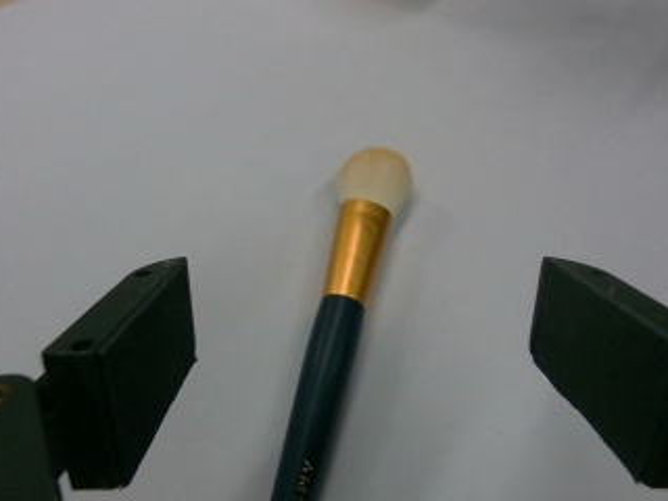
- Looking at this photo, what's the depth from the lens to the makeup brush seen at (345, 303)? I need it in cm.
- About 16.3 centimeters
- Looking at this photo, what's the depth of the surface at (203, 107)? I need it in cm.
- About 25.7 centimeters
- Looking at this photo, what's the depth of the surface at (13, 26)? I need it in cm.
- About 31.1 centimeters
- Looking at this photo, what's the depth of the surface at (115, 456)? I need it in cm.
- About 6.8 centimeters
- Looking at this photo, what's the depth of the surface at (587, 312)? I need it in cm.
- About 8.5 centimeters
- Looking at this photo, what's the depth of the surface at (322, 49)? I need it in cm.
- About 30.1 centimeters
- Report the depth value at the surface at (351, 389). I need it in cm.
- About 15.6 centimeters
